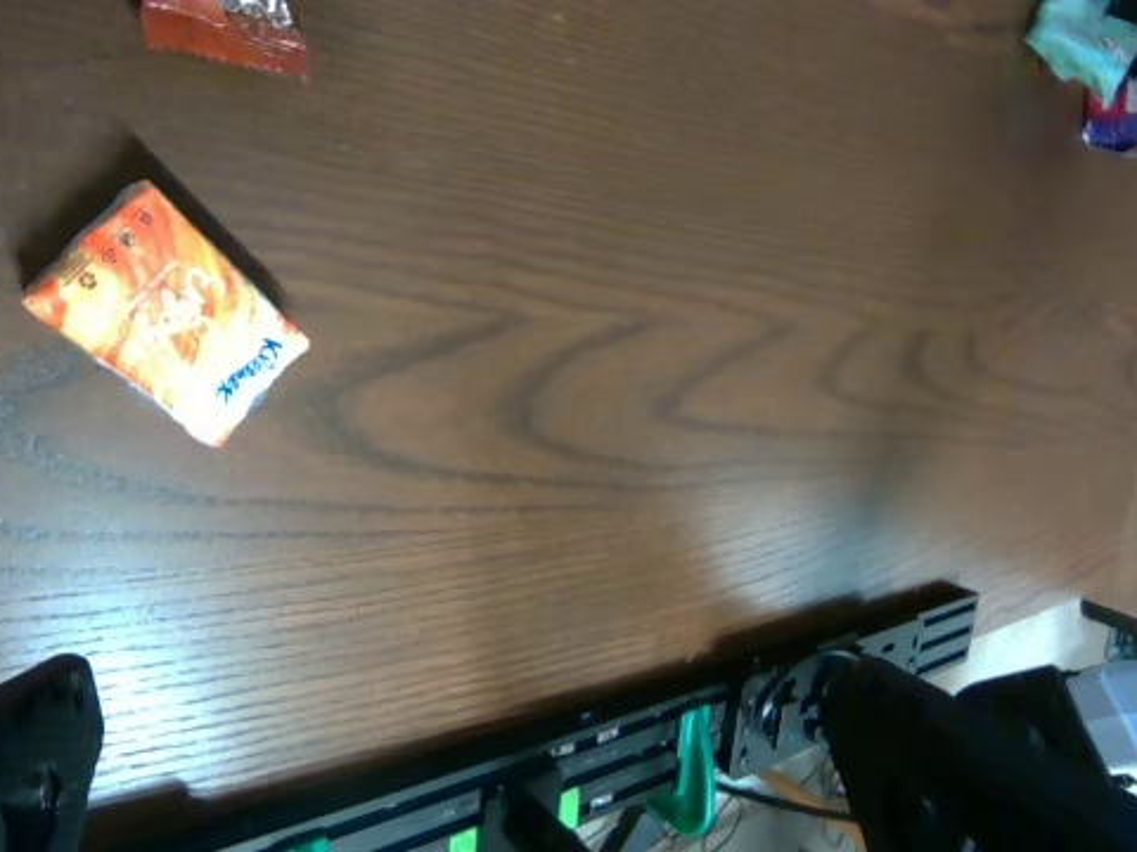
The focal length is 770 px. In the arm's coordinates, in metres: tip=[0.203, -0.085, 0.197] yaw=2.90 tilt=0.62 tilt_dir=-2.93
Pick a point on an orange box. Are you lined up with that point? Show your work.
Orange box: at (143, 294)
Going straight down, the gripper lands at: (132, 422)
Error right in the picture ≈ 0.000 m
Error up in the picture ≈ 0.045 m
Picture right, in the arm's axes = (cos(yaw), sin(yaw)) = (cos(2.90), sin(2.90)) = (-0.971, 0.239)
Picture up, in the arm's axes = (-sin(yaw), cos(yaw)) = (-0.239, -0.971)
Move = error right * picture right + error up * picture up = 0.000 * (-0.971, 0.239) + 0.045 * (-0.239, -0.971) = (-0.011, -0.044) m
Target = tip + move = (0.203, -0.085) + (-0.011, -0.044) = (0.192, -0.129) m
Distance to move = sqrt((-0.011)^2 + (-0.044)^2) = 0.045 m
Lined up (within 0.02 m)? 0.045 >= 0.02, so no
